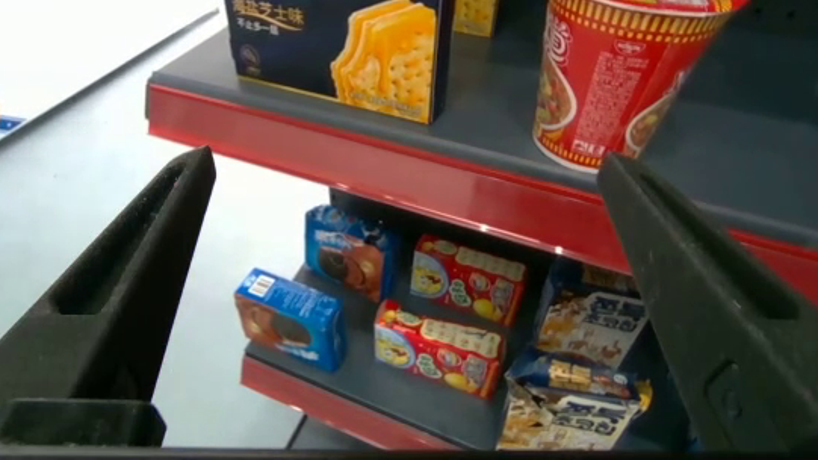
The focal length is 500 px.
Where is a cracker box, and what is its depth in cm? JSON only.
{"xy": [337, 21], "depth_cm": 28.1}
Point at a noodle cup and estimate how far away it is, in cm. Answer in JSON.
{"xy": [631, 52], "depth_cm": 22.0}
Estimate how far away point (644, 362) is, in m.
0.58
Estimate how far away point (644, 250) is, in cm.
10.8
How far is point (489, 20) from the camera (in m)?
0.38
